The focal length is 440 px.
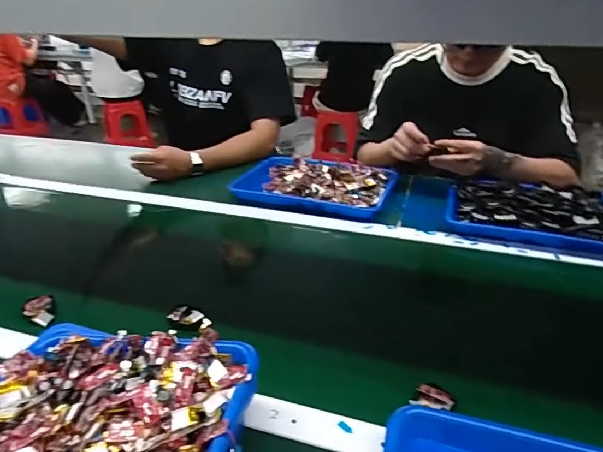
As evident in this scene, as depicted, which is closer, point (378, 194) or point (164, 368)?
point (164, 368)

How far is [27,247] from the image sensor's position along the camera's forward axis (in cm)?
125.2

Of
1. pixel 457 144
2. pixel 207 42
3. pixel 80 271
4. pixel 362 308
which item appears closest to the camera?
pixel 457 144

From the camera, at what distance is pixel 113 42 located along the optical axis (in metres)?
1.21

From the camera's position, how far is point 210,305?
155.9cm

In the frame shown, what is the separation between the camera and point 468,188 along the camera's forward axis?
89.0 cm

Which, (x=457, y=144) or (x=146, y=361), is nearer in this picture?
(x=146, y=361)

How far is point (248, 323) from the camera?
159.7 cm

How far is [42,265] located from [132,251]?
258 mm

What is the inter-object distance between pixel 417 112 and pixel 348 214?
1.417 feet

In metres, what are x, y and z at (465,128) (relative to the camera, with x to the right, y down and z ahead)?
(0.404, -0.242, 1.081)

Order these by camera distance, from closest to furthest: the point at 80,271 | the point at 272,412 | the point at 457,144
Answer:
1. the point at 272,412
2. the point at 457,144
3. the point at 80,271

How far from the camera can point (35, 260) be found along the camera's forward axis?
4.189 ft

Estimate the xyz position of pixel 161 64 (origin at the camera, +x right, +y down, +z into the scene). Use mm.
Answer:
(-406, -468, 1271)

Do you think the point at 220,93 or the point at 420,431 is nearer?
the point at 420,431

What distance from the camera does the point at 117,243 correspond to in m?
1.41

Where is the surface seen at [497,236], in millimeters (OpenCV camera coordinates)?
(335, 18, 749)

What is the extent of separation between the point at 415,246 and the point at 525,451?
561 mm

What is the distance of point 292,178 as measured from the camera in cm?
100.5

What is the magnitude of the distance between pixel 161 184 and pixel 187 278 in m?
0.54

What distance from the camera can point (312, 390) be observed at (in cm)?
51.7

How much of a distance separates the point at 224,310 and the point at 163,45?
88.6 centimetres

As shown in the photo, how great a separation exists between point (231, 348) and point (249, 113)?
0.95 metres
